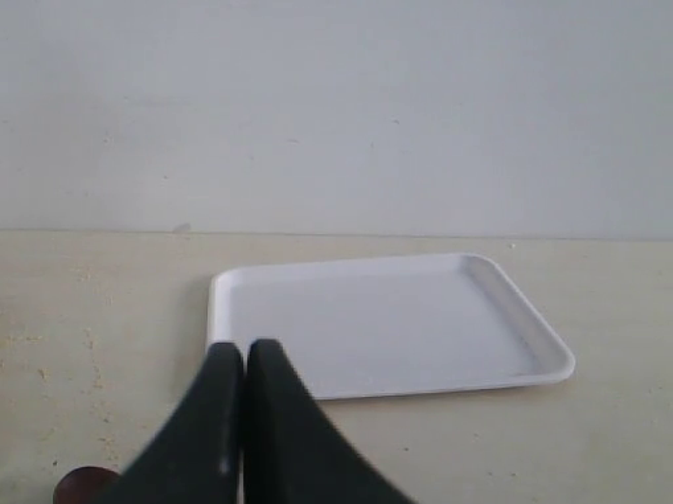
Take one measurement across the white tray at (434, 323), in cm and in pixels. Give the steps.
Actual size ≈ 26.4 cm
Edge pixels: (207, 338), (541, 316)
Size in pixels = √((541 - 207)² + (338 - 316)²) = 335 px
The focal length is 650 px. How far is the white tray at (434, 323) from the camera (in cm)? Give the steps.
Depth = focal length × actual size / size in pixels = 650 × 26.4 / 335 = 51.2 cm
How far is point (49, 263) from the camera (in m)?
0.683
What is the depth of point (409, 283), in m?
0.595
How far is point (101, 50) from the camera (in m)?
0.665
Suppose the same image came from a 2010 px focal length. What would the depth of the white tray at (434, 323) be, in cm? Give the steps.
Depth = focal length × actual size / size in pixels = 2010 × 26.4 / 335 = 158.4 cm
